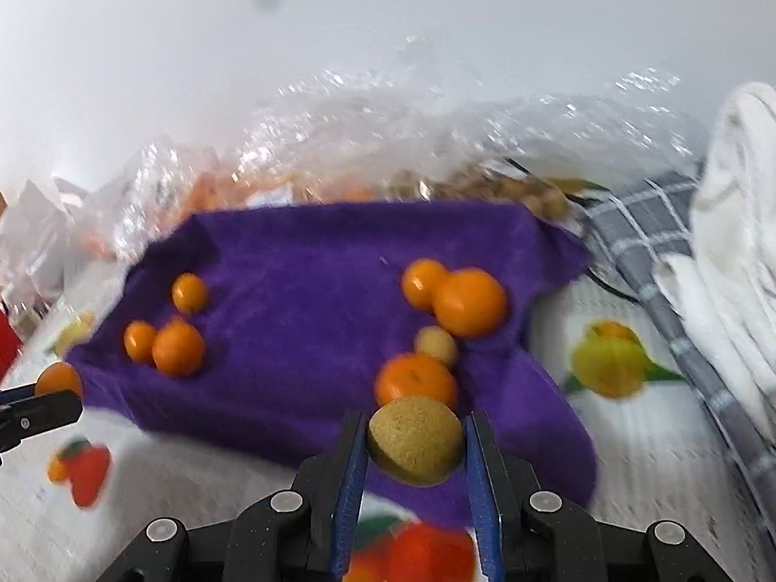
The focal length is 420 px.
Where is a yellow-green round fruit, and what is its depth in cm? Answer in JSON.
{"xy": [416, 438], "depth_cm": 10.4}
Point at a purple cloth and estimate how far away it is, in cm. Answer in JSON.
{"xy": [304, 316], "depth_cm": 29.1}
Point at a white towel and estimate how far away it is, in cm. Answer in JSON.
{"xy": [761, 237], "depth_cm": 17.0}
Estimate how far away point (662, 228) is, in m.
0.26
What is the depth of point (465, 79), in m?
0.31
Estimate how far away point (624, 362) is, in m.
0.23
